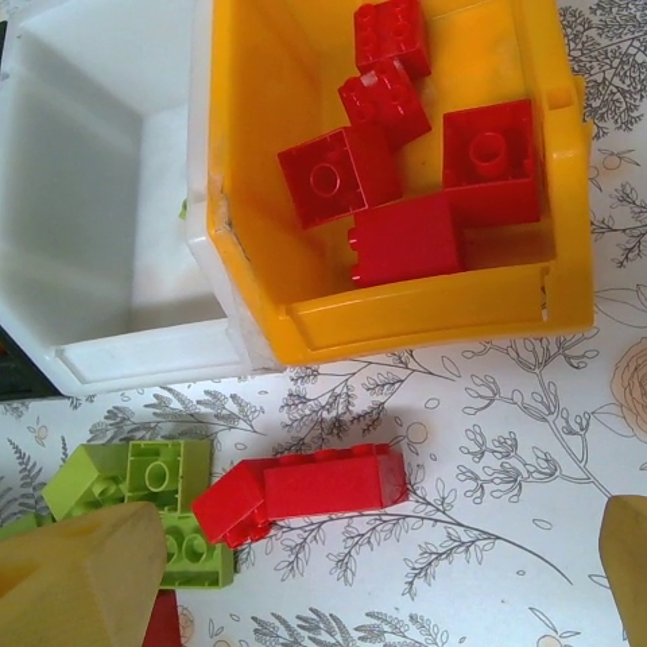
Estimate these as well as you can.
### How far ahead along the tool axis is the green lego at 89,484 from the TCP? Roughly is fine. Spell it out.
Five inches

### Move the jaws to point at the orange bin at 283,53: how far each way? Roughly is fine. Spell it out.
Left: two inches, then up: three inches

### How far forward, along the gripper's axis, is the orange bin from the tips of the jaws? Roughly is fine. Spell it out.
Seven inches

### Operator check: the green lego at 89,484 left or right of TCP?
Left

